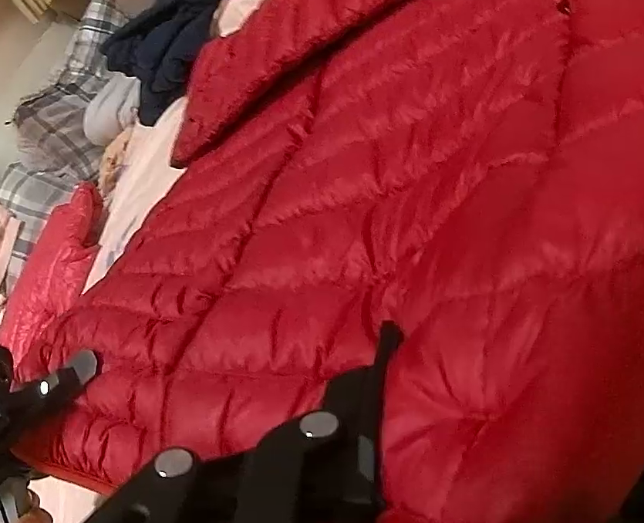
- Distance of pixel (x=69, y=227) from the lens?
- Measured from the camera, pixel (x=69, y=227) is 0.785 metres away.
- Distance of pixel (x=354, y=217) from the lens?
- Measured from the camera, pixel (x=354, y=217) is 0.175 metres away.
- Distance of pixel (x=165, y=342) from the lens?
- Measured from the camera, pixel (x=165, y=342) is 0.207 metres away.
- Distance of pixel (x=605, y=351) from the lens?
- Measured from the camera, pixel (x=605, y=351) is 0.069 metres away.
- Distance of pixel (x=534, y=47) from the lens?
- Measured from the camera, pixel (x=534, y=47) is 0.147 metres away.
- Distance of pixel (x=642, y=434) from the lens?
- Measured from the camera, pixel (x=642, y=434) is 0.062 metres away.
